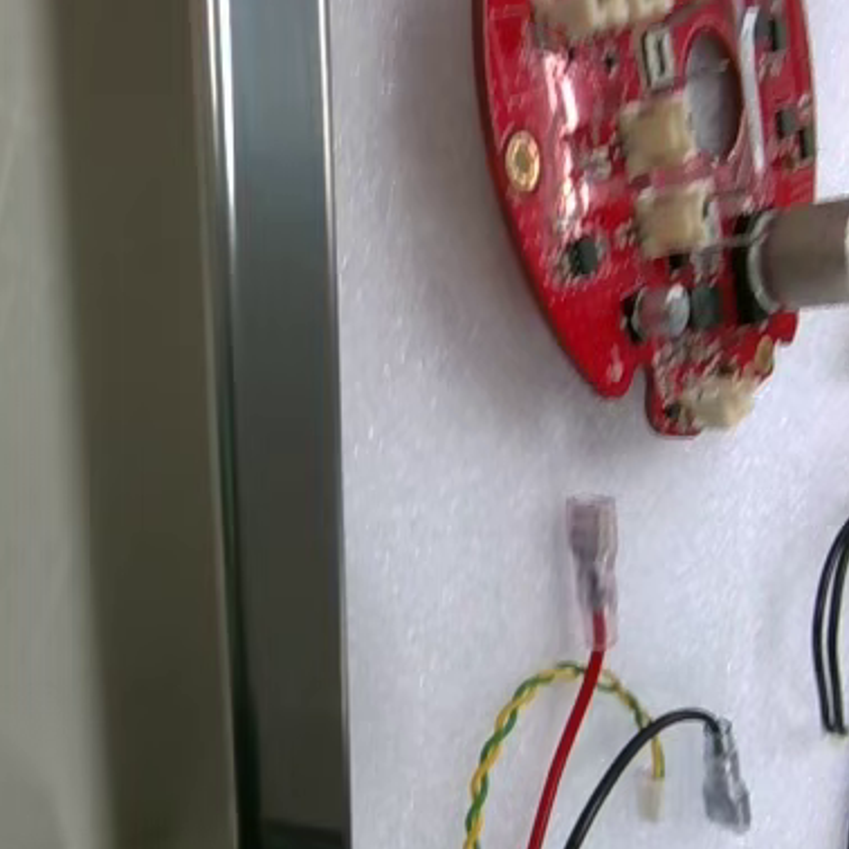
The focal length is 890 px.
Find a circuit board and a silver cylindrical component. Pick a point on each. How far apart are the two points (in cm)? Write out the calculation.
Circuit board: at (571, 198), depth ~ 11.4 cm
Silver cylindrical component: at (825, 252), depth ~ 13.1 cm
Offset across the image ~ 4.3 cm
Depth offset = 13.1 - 11.4 = 1.7 cm
Distance = sqrt(offset across the image**2 + depth offset**2) = sqrt(4.3**2 + 1.7**2) = 4.6 cm
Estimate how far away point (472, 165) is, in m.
0.124
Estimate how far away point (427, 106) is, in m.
0.119
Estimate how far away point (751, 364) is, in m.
0.147
